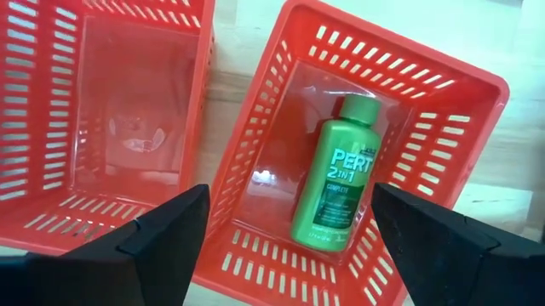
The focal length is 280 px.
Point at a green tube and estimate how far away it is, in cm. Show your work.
Position in the image: (349, 144)
Edges: (315, 248), (364, 96)
Apparent size = √((364 − 315)² + (248 − 96)²) = 160 px
Real size ≈ 9.7 cm
Distance from the camera = focal length × real size ÷ apparent size = 280 × 9.7 ÷ 160 = 17.0 cm
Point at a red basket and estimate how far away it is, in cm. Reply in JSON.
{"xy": [105, 65], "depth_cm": 18.7}
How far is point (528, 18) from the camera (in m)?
0.176
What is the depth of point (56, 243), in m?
0.154
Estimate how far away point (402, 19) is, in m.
0.178
